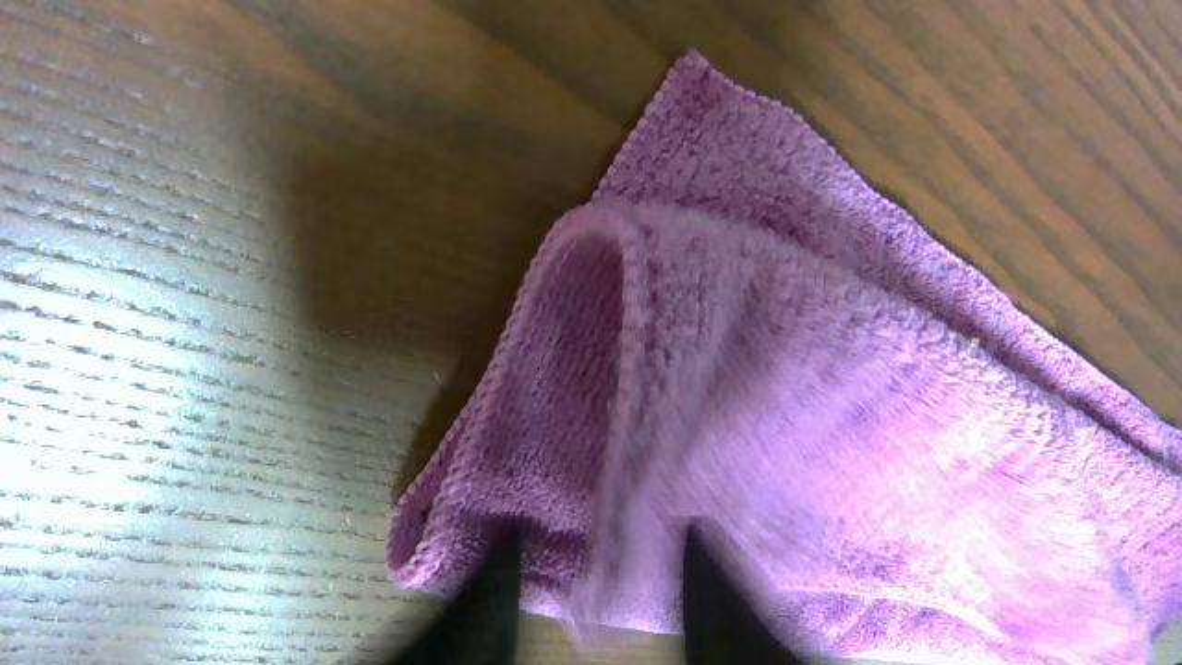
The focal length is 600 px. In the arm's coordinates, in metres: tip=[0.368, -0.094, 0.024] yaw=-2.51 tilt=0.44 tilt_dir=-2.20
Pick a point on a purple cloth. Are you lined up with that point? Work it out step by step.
Purple cloth: at (769, 375)
Where the gripper would land: (532, 460)
Error right in the image ≈ 0.056 m
Error up in the image ≈ 0.009 m
Image right, in the arm's axes = (cos(yaw), sin(yaw)) = (cos(-2.51), sin(-2.51)) = (-0.807, -0.590)
Image up, in the arm's axes = (-sin(yaw), cos(yaw)) = (0.590, -0.807)
Move = error right * image right + error up * image up = 0.056 * (-0.807, -0.590) + 0.009 * (0.590, -0.807) = (-0.040, -0.040) m
Target = tip + move = (0.368, -0.094) + (-0.040, -0.040) = (0.328, -0.134) m
Distance to move = sqrt((-0.040)^2 + (-0.040)^2) = 0.057 m
Lined up (within 0.02 m)? 0.057 >= 0.02, so no
